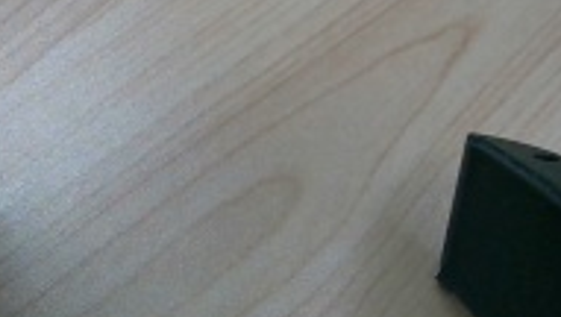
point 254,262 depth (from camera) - 0.105 metres.
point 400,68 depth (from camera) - 0.128 metres.
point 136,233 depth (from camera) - 0.103 metres.
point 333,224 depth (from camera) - 0.111 metres.
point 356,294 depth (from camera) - 0.106 metres.
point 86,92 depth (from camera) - 0.114 metres.
